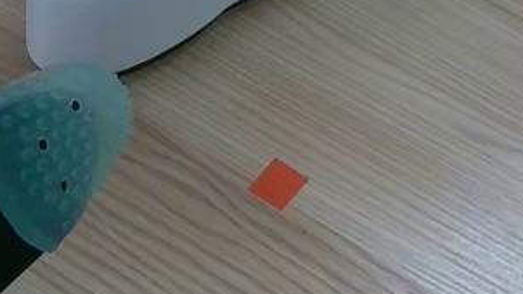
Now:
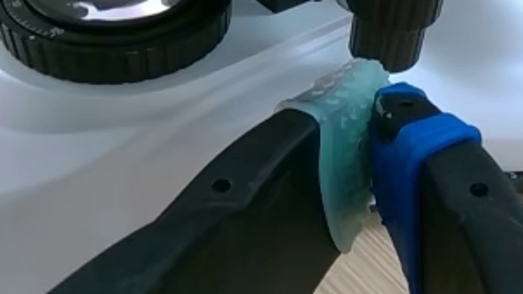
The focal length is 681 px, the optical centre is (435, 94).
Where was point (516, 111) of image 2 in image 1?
out of view
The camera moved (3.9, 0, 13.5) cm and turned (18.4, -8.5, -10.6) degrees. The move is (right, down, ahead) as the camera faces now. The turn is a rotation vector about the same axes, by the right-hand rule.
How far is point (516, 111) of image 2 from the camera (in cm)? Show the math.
Same point in image 1: out of view, so can't triangulate
Depth ≈ 24.5 cm
